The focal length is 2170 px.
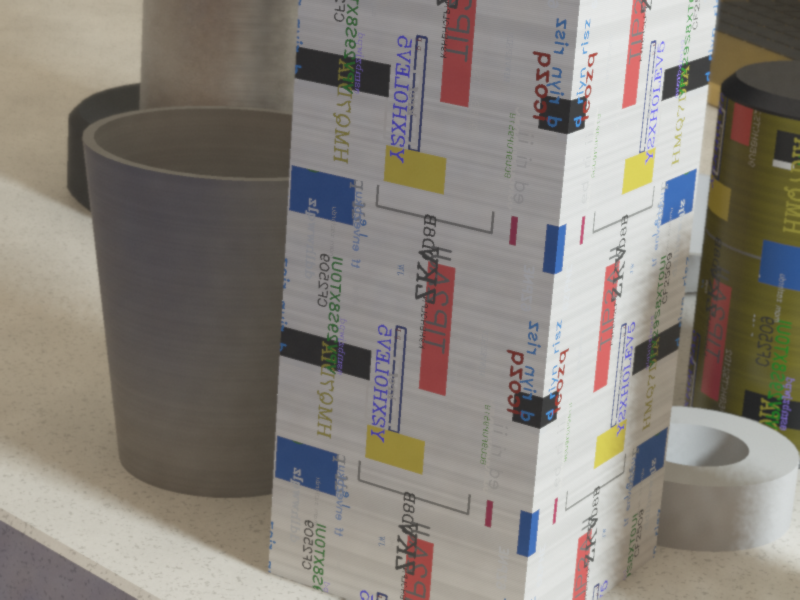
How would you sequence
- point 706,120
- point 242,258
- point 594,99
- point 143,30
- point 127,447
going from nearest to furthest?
1. point 594,99
2. point 242,258
3. point 127,447
4. point 143,30
5. point 706,120

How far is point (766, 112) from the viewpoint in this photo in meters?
0.619

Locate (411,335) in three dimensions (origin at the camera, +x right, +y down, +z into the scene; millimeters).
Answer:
(3, 8, 511)

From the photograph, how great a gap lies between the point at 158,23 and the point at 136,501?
298 millimetres

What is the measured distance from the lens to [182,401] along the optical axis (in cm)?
58.4

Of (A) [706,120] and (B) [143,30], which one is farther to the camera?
(A) [706,120]

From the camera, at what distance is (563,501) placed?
0.518 m

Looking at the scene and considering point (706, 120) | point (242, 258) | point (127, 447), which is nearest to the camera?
point (242, 258)

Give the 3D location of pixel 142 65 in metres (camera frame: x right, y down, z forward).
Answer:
(-0.102, -0.093, 0.861)

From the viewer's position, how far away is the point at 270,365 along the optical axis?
0.581m

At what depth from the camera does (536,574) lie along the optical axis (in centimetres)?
51.4

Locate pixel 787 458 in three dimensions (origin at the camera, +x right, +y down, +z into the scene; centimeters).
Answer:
(10.7, 4.4, 60.0)

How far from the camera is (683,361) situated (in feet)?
2.396

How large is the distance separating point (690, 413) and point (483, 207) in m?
0.161

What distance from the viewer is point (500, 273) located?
1.620ft

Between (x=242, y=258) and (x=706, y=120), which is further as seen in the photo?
(x=706, y=120)

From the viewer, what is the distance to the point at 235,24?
2.703 feet

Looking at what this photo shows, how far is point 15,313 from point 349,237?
9.75 inches

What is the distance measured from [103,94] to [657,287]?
409 mm

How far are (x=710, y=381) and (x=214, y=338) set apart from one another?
163 mm

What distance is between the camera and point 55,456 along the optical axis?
24.24 inches

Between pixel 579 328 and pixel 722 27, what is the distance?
2.567 feet

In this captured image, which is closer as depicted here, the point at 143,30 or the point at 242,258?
the point at 242,258
